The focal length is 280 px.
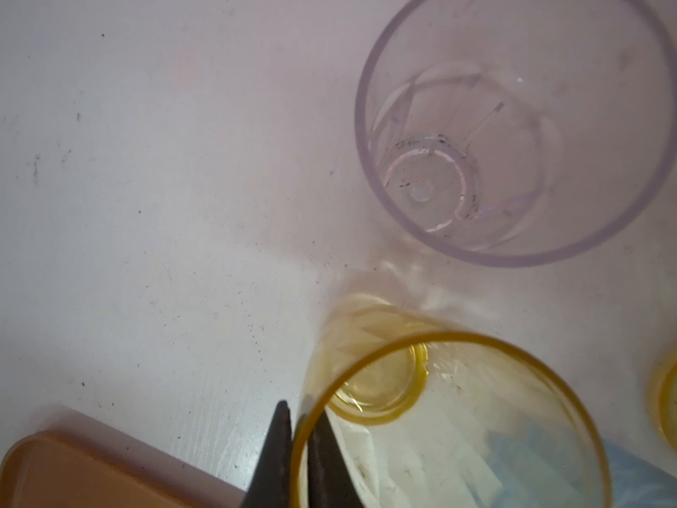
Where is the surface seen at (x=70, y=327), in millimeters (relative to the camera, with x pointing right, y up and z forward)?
(-191, -50, 176)

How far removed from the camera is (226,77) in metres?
0.18

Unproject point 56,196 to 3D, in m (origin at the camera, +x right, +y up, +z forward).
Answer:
(-0.209, 0.040, 0.181)

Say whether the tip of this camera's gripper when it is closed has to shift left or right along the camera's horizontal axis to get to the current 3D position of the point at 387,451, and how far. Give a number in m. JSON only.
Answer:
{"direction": "right", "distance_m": 0.043}

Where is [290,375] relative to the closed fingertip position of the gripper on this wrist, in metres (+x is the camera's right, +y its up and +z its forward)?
(-0.015, -0.020, 0.080)

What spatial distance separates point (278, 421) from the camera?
0.262 ft

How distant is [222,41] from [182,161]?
0.08 m

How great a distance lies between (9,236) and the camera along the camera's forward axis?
0.592 feet

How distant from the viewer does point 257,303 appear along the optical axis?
17.5 centimetres

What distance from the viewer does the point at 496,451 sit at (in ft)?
0.55

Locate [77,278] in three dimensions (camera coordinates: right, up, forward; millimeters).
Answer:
(-187, -17, 178)

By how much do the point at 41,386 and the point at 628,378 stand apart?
0.36 meters

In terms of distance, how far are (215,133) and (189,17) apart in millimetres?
83

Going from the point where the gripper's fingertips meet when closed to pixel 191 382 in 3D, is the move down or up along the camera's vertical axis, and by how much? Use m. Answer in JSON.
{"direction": "down", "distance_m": 0.029}

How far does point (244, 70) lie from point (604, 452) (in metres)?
0.28

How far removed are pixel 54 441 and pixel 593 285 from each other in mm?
342

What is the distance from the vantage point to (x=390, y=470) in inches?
6.65

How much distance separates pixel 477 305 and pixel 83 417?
0.27m

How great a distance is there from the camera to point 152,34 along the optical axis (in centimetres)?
18.5

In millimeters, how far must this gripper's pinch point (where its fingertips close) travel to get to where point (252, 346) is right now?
90

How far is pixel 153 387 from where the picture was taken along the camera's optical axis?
0.17 meters

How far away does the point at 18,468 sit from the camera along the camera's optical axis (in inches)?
6.58
